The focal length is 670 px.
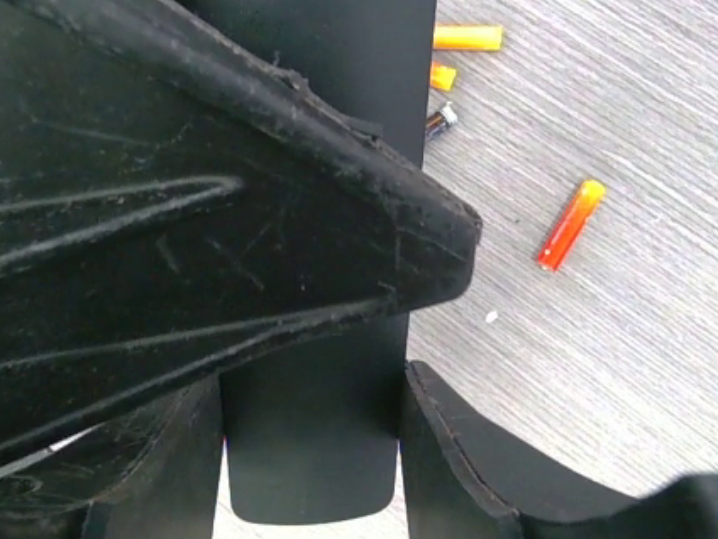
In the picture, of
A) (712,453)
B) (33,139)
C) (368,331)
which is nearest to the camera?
(33,139)

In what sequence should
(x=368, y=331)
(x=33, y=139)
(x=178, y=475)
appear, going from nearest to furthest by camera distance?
(x=33, y=139), (x=178, y=475), (x=368, y=331)

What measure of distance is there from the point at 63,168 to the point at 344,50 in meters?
0.053

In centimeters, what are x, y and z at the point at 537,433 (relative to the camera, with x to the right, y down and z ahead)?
(8.0, 7.4, 30.1)

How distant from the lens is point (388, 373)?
0.445ft

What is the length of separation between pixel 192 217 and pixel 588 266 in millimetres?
259

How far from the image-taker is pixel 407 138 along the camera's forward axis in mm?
113

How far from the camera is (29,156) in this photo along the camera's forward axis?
0.064 meters

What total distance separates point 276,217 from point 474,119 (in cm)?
25.0

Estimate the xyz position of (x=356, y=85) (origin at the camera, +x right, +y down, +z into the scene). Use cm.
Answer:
(-0.1, -2.9, 10.7)

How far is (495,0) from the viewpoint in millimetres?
314

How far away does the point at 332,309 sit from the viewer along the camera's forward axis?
88 mm

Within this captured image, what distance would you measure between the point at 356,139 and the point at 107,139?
0.028m

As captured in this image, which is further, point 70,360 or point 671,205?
point 671,205

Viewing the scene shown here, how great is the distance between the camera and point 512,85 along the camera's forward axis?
311 mm

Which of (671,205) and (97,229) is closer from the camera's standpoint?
(97,229)

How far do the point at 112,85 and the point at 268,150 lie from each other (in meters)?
0.017

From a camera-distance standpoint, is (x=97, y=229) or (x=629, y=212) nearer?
(x=97, y=229)

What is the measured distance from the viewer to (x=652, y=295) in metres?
0.299

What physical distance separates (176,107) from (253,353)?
0.034 metres

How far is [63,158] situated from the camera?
0.066 metres

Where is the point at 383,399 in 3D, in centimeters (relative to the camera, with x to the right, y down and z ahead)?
(0.5, 2.7, 13.8)

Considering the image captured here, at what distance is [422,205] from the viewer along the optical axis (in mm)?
84
